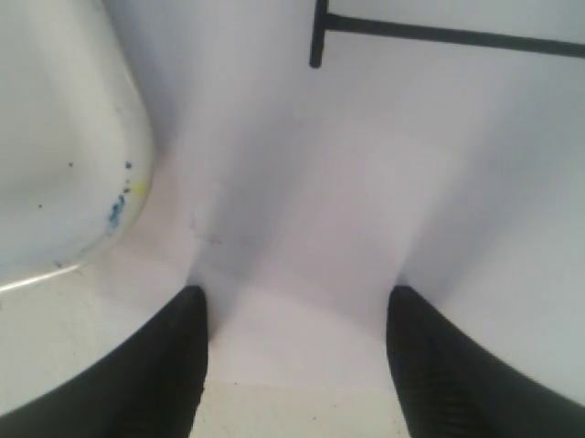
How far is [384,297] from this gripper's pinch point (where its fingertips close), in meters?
0.02

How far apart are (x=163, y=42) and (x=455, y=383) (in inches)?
3.61

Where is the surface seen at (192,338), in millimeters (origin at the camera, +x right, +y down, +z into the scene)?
(-22, 32, 102)

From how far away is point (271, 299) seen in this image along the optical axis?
0.403ft

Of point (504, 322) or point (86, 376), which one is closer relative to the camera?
point (86, 376)

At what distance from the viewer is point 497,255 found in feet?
0.38

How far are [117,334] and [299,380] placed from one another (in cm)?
5.3

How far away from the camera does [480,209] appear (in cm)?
11.4

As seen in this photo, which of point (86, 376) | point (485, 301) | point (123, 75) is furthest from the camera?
point (485, 301)

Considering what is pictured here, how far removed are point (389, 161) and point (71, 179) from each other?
0.08 m

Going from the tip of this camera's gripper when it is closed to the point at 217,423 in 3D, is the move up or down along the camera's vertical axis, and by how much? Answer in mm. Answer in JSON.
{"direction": "down", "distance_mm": 36}

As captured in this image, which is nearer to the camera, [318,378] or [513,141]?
[513,141]

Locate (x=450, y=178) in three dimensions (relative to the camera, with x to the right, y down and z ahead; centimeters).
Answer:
(3.9, -0.5, 11.2)

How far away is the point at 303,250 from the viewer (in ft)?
0.39

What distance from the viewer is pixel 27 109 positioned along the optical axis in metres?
0.11

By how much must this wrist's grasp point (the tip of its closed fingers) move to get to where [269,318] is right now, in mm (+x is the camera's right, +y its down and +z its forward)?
(-8, 1, 5)

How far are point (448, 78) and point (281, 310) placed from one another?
0.07 meters

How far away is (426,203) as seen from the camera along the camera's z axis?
0.11 meters

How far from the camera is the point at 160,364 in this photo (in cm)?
8.3

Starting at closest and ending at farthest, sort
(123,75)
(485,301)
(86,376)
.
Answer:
(86,376) → (123,75) → (485,301)

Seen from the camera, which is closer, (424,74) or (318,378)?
(424,74)

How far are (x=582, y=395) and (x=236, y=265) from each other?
10.5 centimetres

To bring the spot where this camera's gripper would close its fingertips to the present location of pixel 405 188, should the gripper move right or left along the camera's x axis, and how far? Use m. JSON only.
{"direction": "right", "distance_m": 0.027}

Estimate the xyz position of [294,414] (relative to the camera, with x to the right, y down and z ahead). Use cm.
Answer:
(0.1, 6.4, 13.4)

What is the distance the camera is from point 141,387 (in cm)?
7.3

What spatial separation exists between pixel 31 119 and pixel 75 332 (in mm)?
60

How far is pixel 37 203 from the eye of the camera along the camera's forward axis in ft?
0.37
